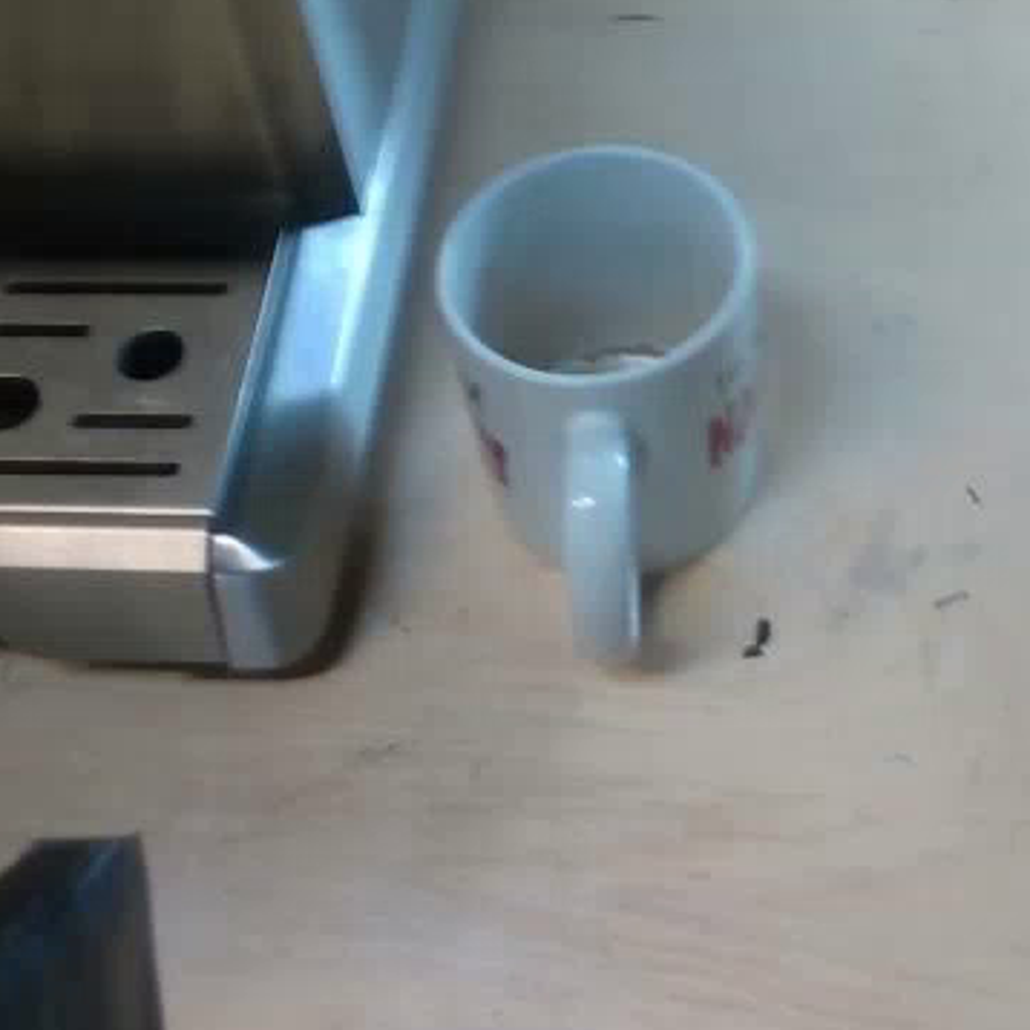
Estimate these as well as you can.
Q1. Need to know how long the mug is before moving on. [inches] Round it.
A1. 5

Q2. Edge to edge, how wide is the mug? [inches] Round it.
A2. 3

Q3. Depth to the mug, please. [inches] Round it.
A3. 20

